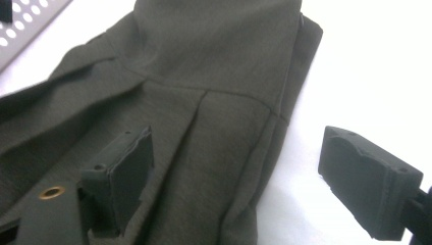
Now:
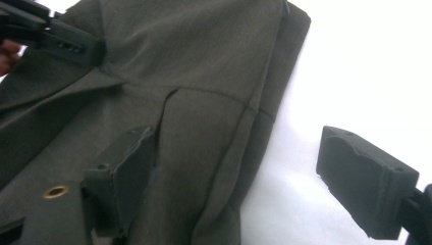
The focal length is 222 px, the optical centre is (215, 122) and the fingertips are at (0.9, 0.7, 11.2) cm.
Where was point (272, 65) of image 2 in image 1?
[289, 73]
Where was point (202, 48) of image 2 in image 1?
[225, 52]
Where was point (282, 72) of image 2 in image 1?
[294, 79]
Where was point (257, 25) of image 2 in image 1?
[278, 35]
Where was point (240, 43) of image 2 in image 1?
[263, 51]
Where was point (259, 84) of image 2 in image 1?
[281, 91]
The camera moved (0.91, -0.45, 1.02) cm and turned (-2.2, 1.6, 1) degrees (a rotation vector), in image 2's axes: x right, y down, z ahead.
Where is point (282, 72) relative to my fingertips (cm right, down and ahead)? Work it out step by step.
Match in image 1: (294, 79)
Lens distortion: small
Corrected for the turn = (294, 79) rotated by (2.2, -1.6, -1) degrees = (287, 69)
Shift in x = 287 − 282 = 5 px, too small to triangulate
Depth by eye ≈ 18.8 cm
Right of the camera = (x − centre x) × depth / focal length = (282 − 215) × 18.8 / 222 = 5.7 cm
Down from the camera = (y − centre y) × depth / focal length = (72 − 122) × 18.8 / 222 = -4.2 cm
From the fingertips = (right, down, depth) − fingertips = (5.7, -4.2, 18.8) − (0.9, 0.7, 11.2) = (4.8, -4.9, 7.6) cm
If I closed now, would that point be between the fingertips? no
